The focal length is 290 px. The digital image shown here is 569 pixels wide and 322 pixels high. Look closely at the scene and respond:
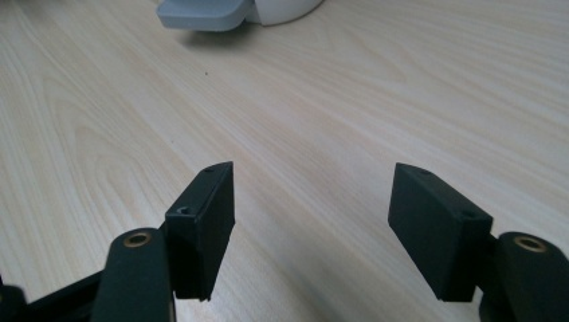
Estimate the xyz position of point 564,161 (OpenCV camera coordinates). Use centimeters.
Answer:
(13.5, 0.0, 13.9)

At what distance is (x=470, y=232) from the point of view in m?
0.07

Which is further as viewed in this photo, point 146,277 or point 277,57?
point 277,57

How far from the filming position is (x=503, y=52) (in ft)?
0.60

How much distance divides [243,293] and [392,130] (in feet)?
0.38

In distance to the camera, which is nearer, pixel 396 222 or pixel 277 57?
pixel 396 222

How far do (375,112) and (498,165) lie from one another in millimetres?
68

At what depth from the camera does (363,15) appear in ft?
0.74

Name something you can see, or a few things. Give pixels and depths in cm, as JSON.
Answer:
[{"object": "pedal", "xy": [204, 14], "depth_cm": 20.1}]

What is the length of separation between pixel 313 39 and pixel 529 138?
148 mm

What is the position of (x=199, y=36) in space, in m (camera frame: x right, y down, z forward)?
(-0.070, -0.103, 0.241)

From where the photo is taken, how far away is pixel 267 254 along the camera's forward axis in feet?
0.45

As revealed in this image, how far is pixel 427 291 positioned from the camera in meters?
0.12

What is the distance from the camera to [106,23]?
276mm

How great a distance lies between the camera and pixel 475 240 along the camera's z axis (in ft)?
0.22

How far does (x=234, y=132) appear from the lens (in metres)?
0.18

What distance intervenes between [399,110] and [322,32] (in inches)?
3.63

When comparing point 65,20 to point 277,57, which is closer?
point 277,57
